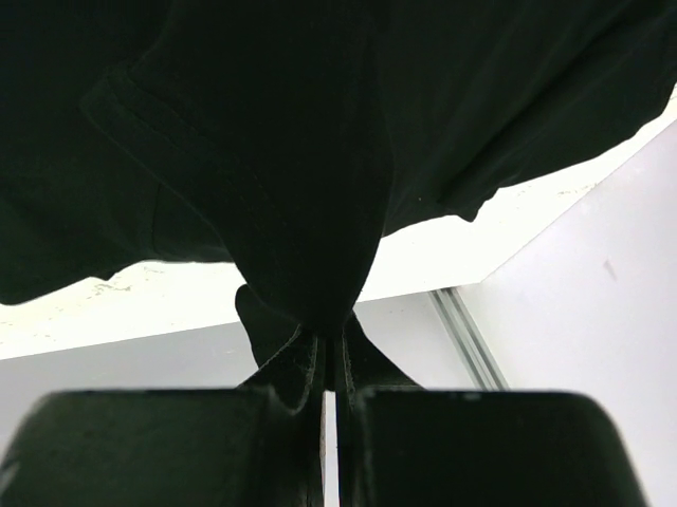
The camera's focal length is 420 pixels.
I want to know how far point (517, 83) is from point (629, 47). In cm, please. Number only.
6.5
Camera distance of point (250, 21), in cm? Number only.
14.9
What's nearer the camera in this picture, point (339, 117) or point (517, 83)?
point (339, 117)
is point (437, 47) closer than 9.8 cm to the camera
no
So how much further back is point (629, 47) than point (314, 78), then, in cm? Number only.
8.5
